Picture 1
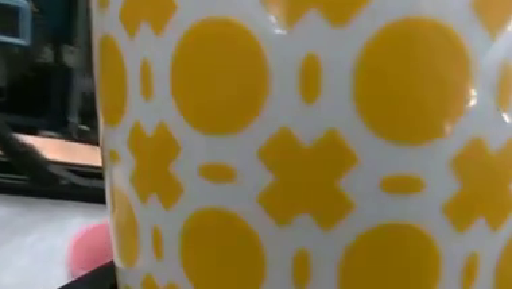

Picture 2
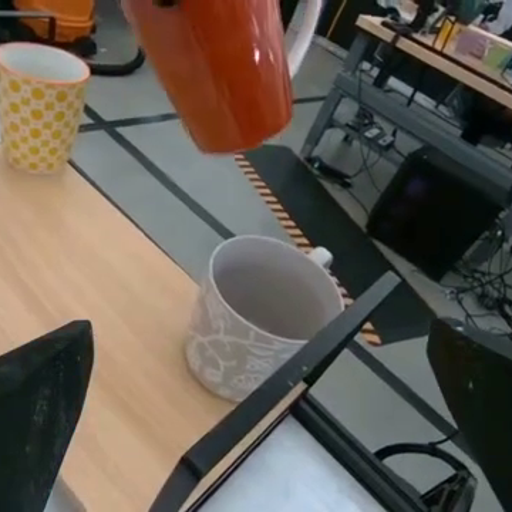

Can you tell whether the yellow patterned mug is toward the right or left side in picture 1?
Right
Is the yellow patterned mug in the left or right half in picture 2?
Left
